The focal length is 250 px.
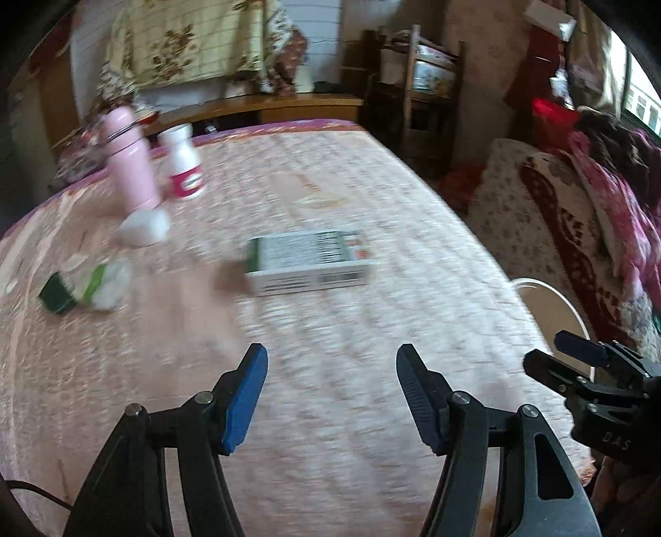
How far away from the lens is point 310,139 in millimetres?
477

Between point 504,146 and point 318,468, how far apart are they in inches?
38.54

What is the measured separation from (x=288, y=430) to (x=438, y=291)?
180 millimetres

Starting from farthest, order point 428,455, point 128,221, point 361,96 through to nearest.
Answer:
point 361,96, point 128,221, point 428,455

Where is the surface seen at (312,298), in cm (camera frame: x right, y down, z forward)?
(-1.5, 1.3, 21.8)

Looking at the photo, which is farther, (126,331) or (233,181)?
(233,181)

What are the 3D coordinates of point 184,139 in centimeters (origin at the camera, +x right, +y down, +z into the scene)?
(-19.5, -19.4, 25.9)

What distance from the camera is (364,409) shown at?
0.159m

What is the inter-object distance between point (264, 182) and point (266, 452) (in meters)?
0.337

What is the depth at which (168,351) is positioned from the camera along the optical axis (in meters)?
0.173

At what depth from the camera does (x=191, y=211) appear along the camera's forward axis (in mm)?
295

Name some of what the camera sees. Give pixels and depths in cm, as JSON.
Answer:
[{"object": "pink bottle", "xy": [132, 161], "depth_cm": 23.2}, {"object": "red label", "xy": [187, 183], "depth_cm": 29.4}, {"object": "wooden chair", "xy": [413, 95], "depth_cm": 100.2}, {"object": "white wad", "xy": [145, 227], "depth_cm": 23.3}]

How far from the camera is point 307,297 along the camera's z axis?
21.8cm

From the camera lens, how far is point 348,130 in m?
0.536

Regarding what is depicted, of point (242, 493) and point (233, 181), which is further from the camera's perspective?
point (233, 181)

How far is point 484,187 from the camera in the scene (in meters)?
0.785

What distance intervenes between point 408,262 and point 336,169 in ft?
0.716

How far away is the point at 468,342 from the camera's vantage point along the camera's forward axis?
7.69 inches
